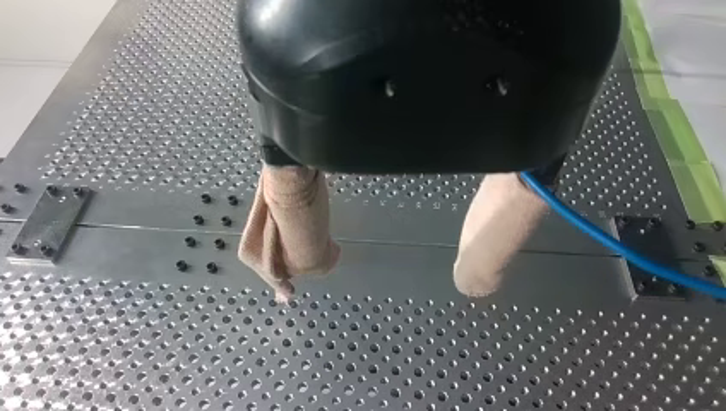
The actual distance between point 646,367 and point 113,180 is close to 591 millimeters.
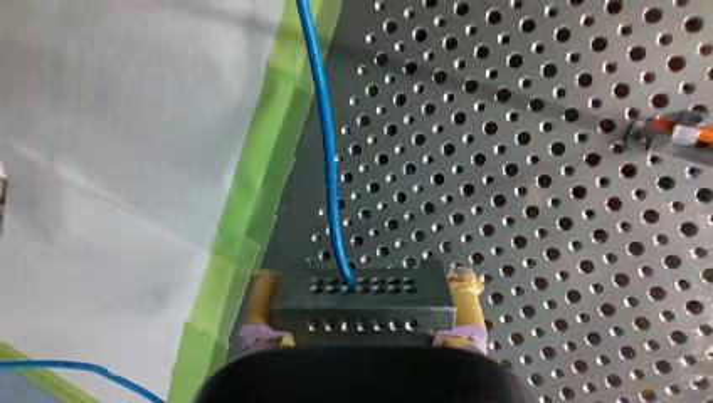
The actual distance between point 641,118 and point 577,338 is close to 128 millimeters.
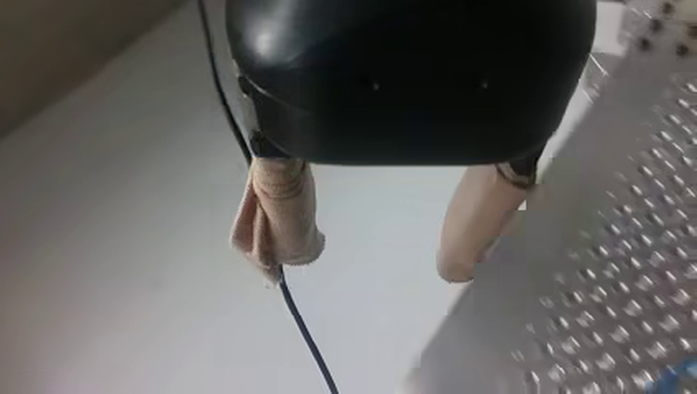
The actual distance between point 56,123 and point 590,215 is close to 2027 millimeters.
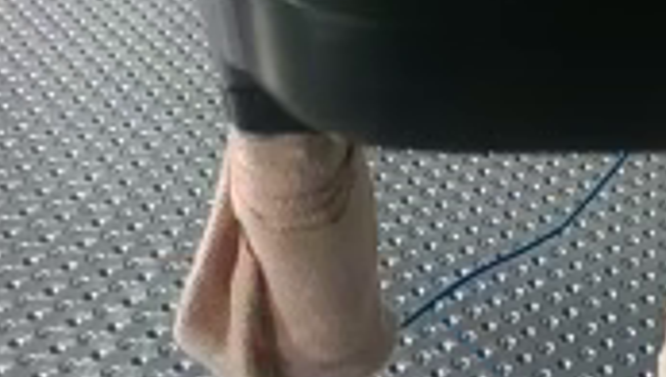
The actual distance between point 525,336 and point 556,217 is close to 104 millimeters.
